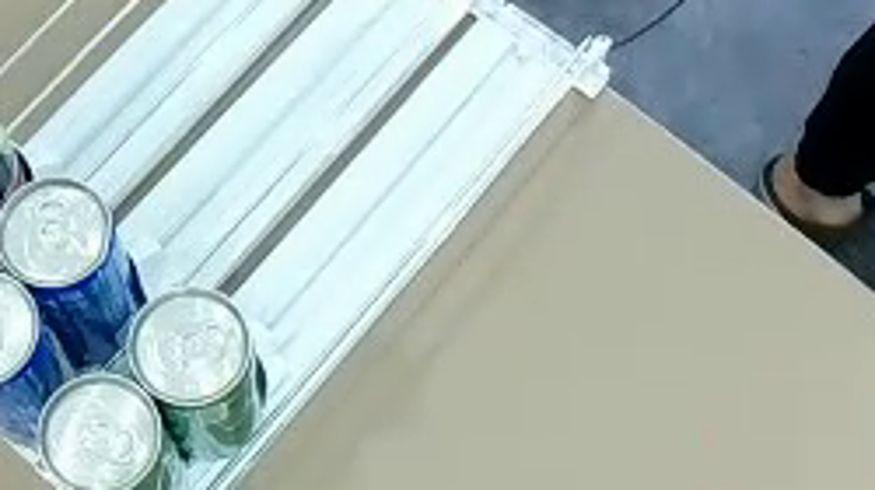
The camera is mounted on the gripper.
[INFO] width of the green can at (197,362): 4.8 cm
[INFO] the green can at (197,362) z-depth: 52.0 cm
